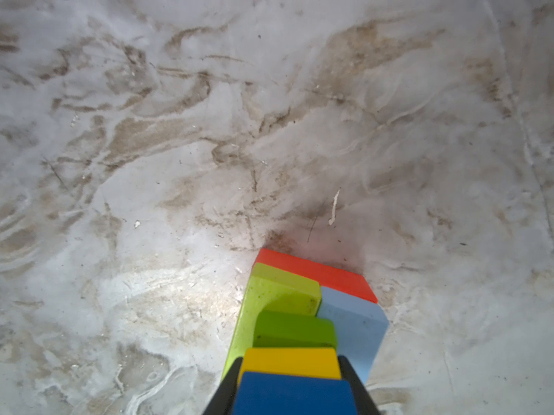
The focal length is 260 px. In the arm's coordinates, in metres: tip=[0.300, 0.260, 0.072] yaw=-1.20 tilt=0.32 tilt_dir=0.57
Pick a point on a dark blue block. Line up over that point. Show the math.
Dark blue block: at (293, 409)
Where the gripper would land: (294, 300)
Offset right in the picture: about 0.003 m
Offset up in the picture: about 0.013 m (measured parallel to the ground, though from here the point appears below the landing spot)
Picture right, in the arm's axes = (cos(yaw), sin(yaw)) = (cos(-1.20), sin(-1.20)) = (0.362, -0.932)
Picture up, in the arm's axes = (-sin(yaw), cos(yaw)) = (0.932, 0.362)
Move = offset right * picture right + offset up * picture up = 0.003 * (0.362, -0.932) + 0.013 * (0.932, 0.362) = (0.013, 0.002) m
Goal = tip + move = (0.300, 0.260) + (0.013, 0.002) = (0.313, 0.262) m
Length of the move = sqrt(0.013^2 + 0.002^2) = 0.013 m
Lined up to begin with (within 0.02 m)? 0.013 < 0.02, so yes
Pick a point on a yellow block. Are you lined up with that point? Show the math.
Yellow block: at (289, 364)
Where the gripper would land: (294, 300)
Offset right in the picture: about 0.001 m
Offset up in the picture: about 0.013 m (measured parallel to the ground, though from here the point appears below the landing spot)
Picture right, in the arm's axes = (cos(yaw), sin(yaw)) = (cos(-1.20), sin(-1.20)) = (0.362, -0.932)
Picture up, in the arm's axes = (-sin(yaw), cos(yaw)) = (0.932, 0.362)
Move = offset right * picture right + offset up * picture up = 0.001 * (0.362, -0.932) + 0.013 * (0.932, 0.362) = (0.012, 0.004) m
Goal = tip + move = (0.300, 0.260) + (0.012, 0.004) = (0.312, 0.264) m
Length of the move = sqrt(0.012^2 + 0.004^2) = 0.013 m
Lined up (within 0.02 m)? 0.013 < 0.02, so yes
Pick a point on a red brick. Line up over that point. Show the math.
Red brick: at (320, 271)
Where the gripper would land: (294, 300)
Offset right in the picture: about 0.014 m
Offset up in the picture: about 0.022 m
Picture right, in the arm's axes = (cos(yaw), sin(yaw)) = (cos(-1.20), sin(-1.20)) = (0.362, -0.932)
Picture up, in the arm's axes = (-sin(yaw), cos(yaw)) = (0.932, 0.362)
Move = offset right * picture right + offset up * picture up = 0.014 * (0.362, -0.932) + 0.022 * (0.932, 0.362) = (0.026, -0.005) m
Goal = tip + move = (0.300, 0.260) + (0.026, -0.005) = (0.326, 0.255) m
Length of the move = sqrt(0.026^2 + (-0.005)^2) = 0.026 m
Lined up to begin with (within 0.02 m)? 0.026 >= 0.02, so no
